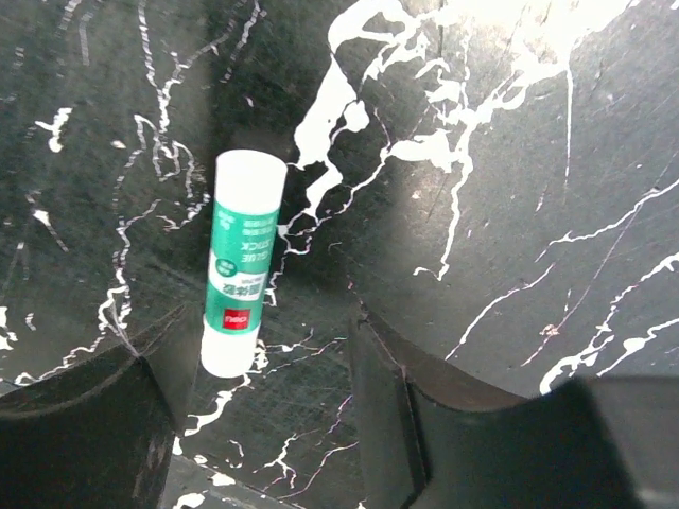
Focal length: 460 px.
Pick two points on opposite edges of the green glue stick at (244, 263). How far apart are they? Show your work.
Actual size: about 1.9 cm
Edge pixels: (209, 261), (268, 266)
Size in pixels = sqrt((268 - 209)^2 + (266 - 261)^2) = 59 px
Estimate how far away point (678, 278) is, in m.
0.153
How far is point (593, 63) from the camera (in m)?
0.120
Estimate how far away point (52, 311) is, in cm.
18.5
